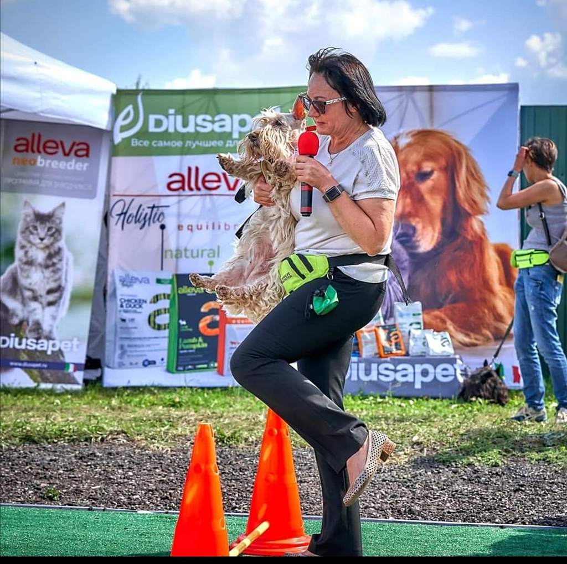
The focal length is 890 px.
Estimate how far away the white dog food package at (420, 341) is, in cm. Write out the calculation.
Edge pixels: (418, 329), (418, 356)
Real size ≈ 30.7 cm
Size in pixels = 356 - 329 = 27 px
Depth = focal length * real size / size in pixels = 890 * 30.7 / 27 = 1012.0 cm
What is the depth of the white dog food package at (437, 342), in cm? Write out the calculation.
Edge pixels: (427, 343), (452, 343)
Real size ≈ 28.7 cm
Size in pixels = 452 - 427 = 25 px
Depth = focal length * real size / size in pixels = 890 * 28.7 / 25 = 1021.7 cm
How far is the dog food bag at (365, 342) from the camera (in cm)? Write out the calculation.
Edge pixels: (364, 327), (369, 358)
Real size ≈ 35.3 cm
Size in pixels = sqrt((369 - 364)^2 + (358 - 327)^2) = 31 px
Depth = focal length * real size / size in pixels = 890 * 35.3 / 31 = 1013.5 cm
